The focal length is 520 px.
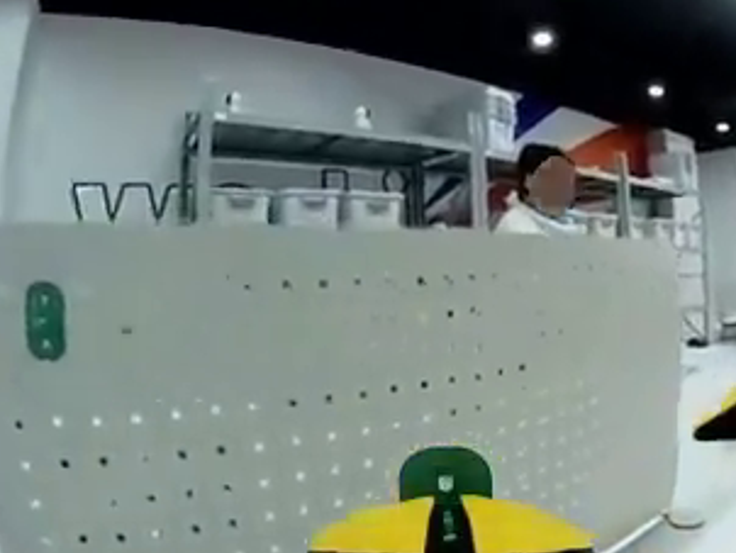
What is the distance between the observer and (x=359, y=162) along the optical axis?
300.8cm

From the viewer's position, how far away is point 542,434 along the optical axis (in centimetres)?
43.8

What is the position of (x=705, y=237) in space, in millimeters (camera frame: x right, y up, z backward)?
(3326, 368, -4313)

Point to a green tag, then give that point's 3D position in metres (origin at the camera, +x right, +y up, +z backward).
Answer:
(42, 320), at (-0.193, -0.027, -0.259)

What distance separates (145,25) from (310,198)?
4.913 feet

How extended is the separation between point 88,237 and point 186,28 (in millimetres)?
2906

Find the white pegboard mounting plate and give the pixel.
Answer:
(352,405)

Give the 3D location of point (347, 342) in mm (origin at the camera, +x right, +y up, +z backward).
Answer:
(-15, -45, -352)

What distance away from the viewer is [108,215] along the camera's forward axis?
7.994 ft

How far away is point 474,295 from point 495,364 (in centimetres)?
6.2

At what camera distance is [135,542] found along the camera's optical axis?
0.276 metres

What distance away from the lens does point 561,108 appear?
4.169 m

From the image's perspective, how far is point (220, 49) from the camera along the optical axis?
274.5 centimetres

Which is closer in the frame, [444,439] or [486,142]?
[444,439]

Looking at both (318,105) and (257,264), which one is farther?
(318,105)

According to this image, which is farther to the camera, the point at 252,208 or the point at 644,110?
the point at 644,110

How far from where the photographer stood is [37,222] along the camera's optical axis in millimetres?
259

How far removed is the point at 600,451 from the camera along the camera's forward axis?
48.1 cm

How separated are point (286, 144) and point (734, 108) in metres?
4.887
